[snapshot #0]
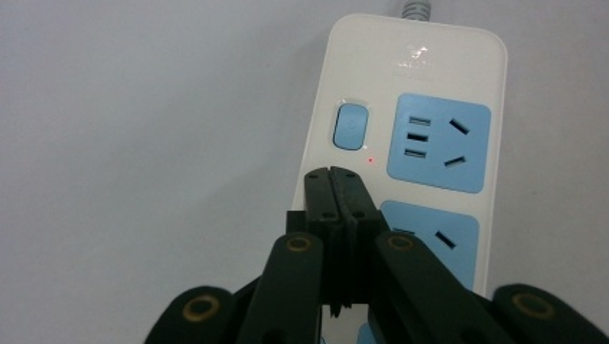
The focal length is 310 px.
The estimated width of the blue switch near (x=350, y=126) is 1 cm.
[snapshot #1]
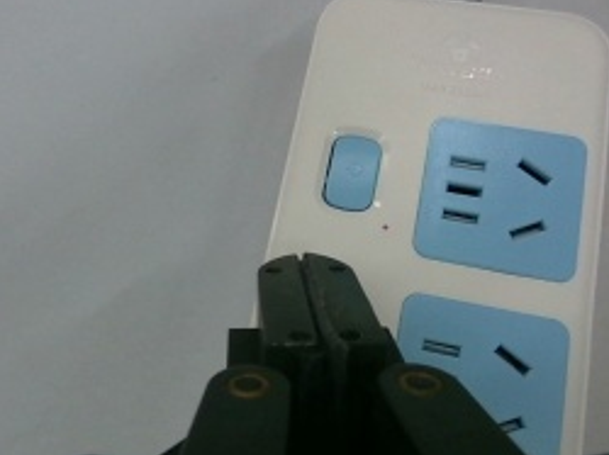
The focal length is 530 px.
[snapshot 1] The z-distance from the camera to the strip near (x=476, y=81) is 12 cm.
